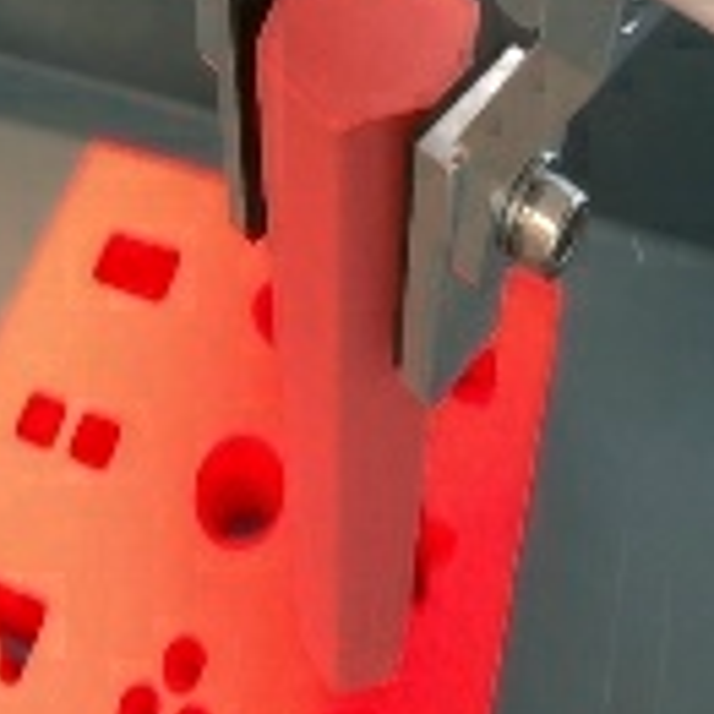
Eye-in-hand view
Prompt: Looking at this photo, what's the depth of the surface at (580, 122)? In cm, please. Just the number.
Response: 42.9

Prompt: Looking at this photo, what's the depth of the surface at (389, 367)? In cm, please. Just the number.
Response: 15.1

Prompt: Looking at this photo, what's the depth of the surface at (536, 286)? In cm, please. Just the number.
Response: 38.3

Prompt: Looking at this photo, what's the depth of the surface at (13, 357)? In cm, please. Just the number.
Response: 35.4

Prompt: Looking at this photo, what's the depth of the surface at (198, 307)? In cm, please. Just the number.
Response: 36.9

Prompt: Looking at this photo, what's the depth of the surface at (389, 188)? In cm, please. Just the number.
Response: 12.5

